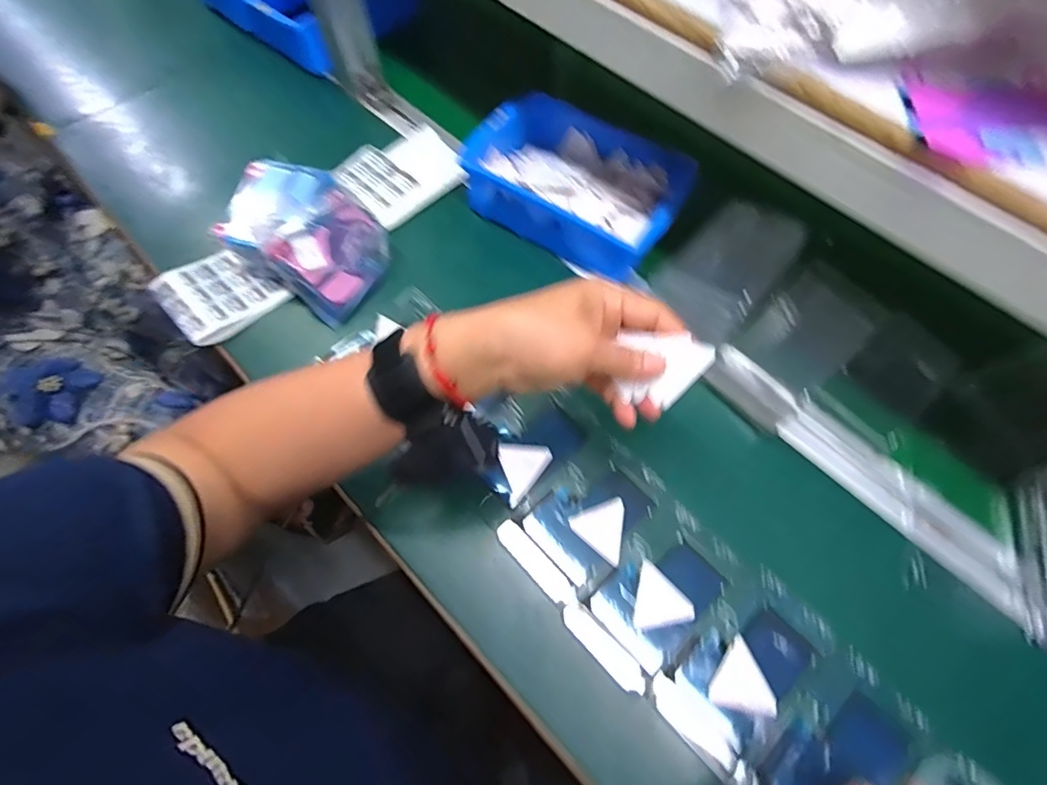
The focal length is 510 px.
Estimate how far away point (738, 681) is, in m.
0.352
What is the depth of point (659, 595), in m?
0.373
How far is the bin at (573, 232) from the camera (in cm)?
50.8
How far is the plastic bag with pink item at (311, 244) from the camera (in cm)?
48.3
